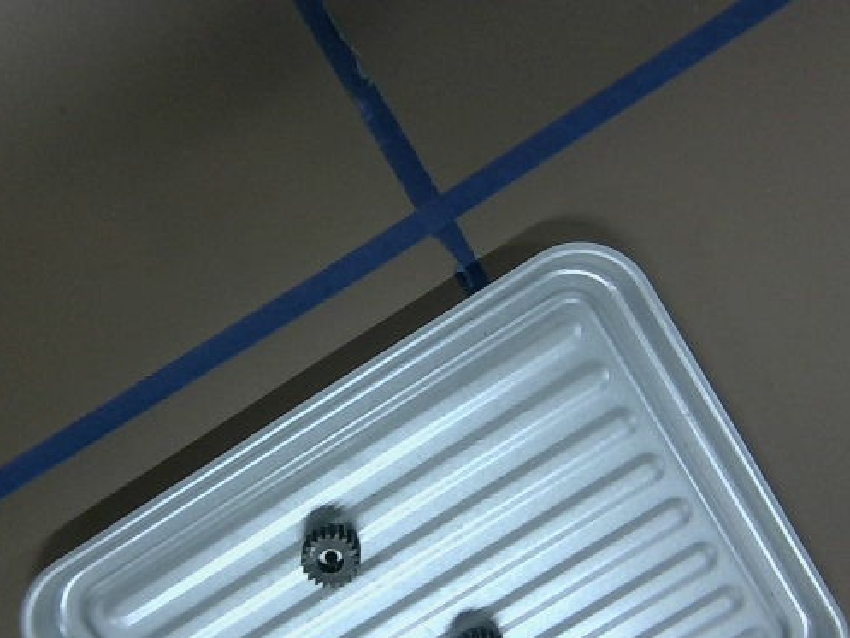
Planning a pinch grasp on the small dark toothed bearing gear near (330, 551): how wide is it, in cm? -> around 2.1 centimeters
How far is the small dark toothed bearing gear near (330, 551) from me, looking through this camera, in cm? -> around 28.8 centimeters
